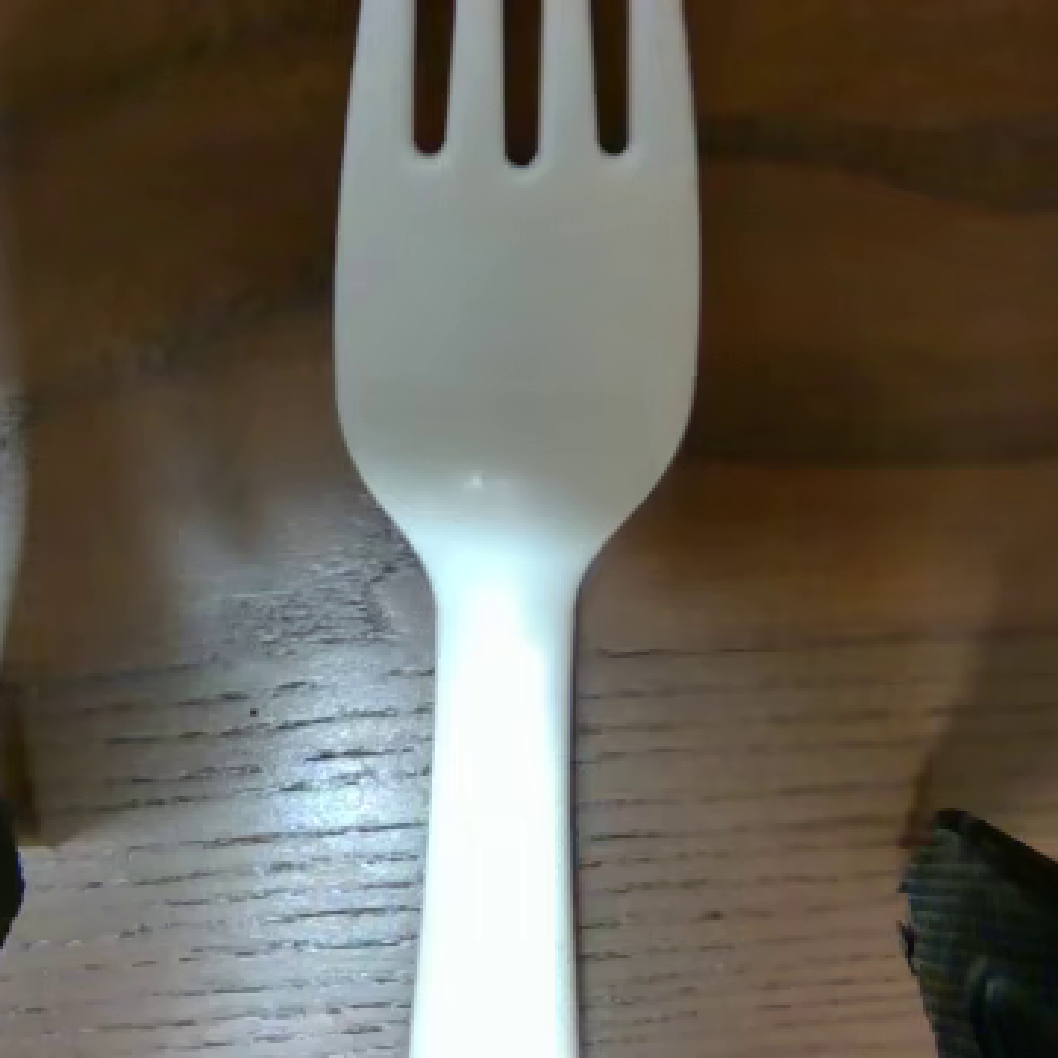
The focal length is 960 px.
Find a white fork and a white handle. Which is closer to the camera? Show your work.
White fork: at (515, 268), depth ≈ 7.1 cm
White handle: at (498, 994), depth ≈ 10.7 cm
Depths: 7.1 < 10.7
Answer: white fork
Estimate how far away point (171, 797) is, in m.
0.099
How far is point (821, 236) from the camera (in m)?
0.075
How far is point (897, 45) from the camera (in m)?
0.069
